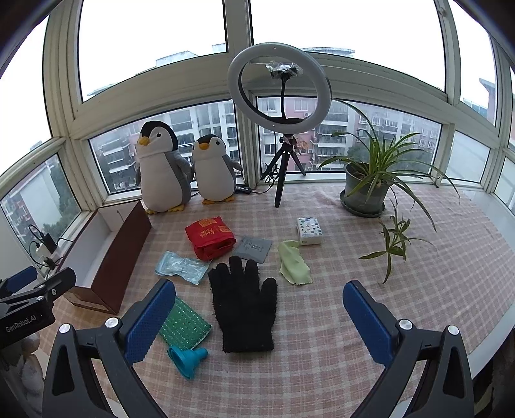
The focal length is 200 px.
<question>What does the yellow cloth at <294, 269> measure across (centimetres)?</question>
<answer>5.1 cm</answer>
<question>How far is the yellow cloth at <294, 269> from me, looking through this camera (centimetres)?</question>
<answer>40.2 cm</answer>
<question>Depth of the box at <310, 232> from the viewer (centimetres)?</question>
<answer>45.7 cm</answer>
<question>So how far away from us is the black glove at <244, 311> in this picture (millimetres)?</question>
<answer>324 mm</answer>
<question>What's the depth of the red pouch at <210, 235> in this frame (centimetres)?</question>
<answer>44.8 cm</answer>
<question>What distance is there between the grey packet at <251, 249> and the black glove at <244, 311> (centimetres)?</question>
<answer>16.7 cm</answer>
